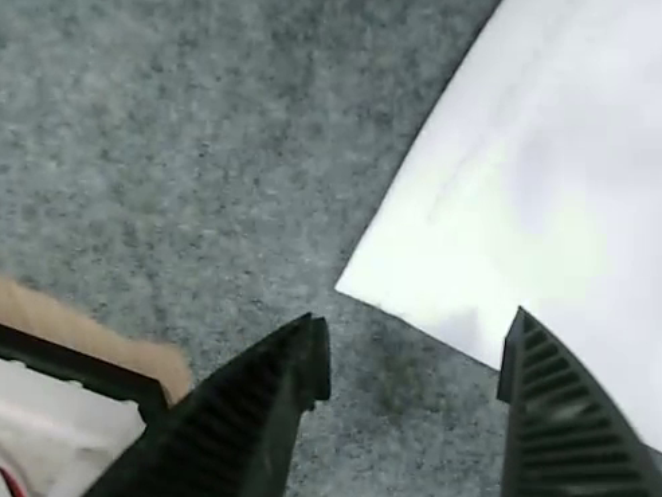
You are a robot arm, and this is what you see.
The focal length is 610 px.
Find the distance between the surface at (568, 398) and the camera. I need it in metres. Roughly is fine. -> 0.10 metres
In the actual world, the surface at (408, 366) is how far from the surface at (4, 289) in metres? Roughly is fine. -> 0.10 metres
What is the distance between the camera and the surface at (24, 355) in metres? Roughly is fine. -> 0.16 metres
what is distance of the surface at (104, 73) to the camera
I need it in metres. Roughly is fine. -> 0.12 metres
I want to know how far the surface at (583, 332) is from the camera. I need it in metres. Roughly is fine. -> 0.14 metres
